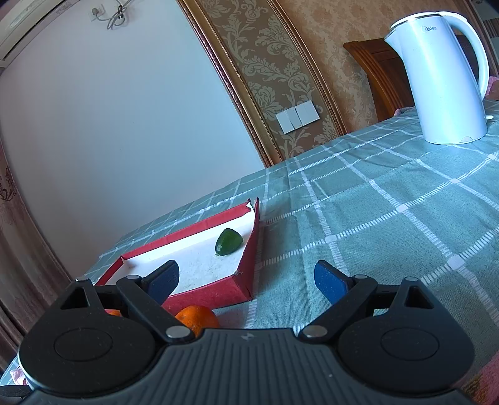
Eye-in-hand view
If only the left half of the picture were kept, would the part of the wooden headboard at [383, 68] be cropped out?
yes
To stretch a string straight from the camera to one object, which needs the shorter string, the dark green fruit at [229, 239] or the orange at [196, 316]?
the orange
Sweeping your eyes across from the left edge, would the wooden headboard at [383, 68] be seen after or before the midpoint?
after
